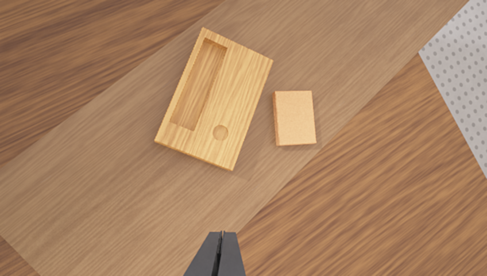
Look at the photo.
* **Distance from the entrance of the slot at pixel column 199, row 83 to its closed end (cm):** 1.2
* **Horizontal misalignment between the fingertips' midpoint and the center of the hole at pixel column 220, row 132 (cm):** 8.1
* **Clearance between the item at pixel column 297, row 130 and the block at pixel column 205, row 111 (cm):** 1.6
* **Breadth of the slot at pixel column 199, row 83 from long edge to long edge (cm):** 2.7
